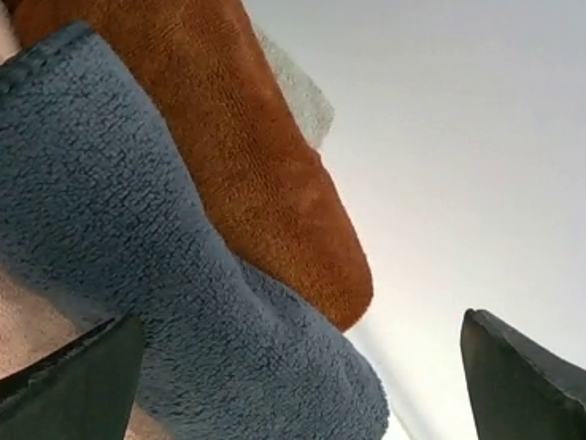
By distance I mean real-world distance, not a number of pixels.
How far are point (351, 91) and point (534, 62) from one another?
117 mm

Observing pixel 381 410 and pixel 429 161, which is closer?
pixel 381 410

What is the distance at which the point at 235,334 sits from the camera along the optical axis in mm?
167

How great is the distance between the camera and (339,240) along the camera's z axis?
0.711 feet

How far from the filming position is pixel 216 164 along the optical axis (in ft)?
0.63

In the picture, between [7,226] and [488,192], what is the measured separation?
0.967 feet

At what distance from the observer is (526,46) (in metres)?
0.29

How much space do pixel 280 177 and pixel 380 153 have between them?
0.21 metres

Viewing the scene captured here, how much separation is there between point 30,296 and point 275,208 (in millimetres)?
75

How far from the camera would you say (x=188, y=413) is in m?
0.17

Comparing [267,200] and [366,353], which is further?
[366,353]

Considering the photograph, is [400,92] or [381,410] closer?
[381,410]

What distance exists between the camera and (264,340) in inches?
6.78

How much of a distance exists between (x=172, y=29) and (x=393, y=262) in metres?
0.33

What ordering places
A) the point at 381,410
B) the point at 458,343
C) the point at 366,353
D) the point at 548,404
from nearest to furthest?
the point at 548,404 < the point at 381,410 < the point at 458,343 < the point at 366,353

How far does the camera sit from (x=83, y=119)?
14.1 centimetres

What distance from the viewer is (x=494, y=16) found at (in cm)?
29.2

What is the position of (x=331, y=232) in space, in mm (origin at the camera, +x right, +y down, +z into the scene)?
(13, 4, 215)

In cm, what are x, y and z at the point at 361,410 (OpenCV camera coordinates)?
(2.2, 6.0, 19.4)

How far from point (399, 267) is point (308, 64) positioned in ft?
0.59

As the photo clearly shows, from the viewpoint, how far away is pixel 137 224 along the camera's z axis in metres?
0.15

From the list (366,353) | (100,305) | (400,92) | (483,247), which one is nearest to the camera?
(100,305)

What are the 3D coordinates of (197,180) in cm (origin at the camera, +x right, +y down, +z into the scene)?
(-2.9, -1.2, 19.5)
